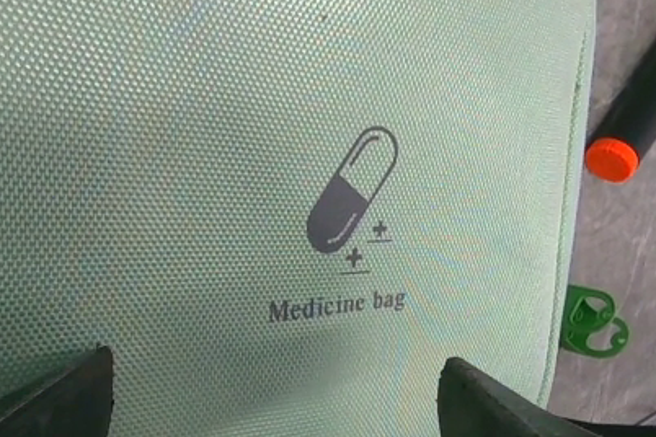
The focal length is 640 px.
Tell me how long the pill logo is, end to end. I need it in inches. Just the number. 1.6
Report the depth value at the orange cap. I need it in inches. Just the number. 16.5
